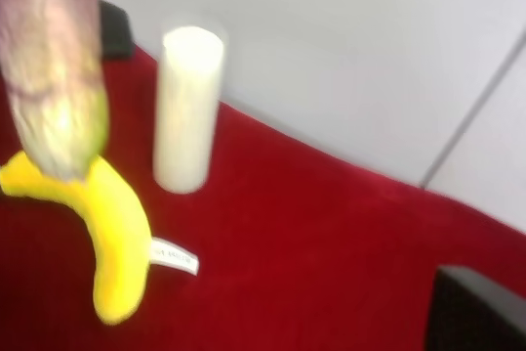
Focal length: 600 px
<question>what is distance of the candle at <192, 57> to the camera</question>
<answer>41.7 centimetres</answer>
<question>Planning a pinch grasp: is the candle at <192, 57> narrower than the 2 centimetres finger gap?</question>
<answer>no</answer>
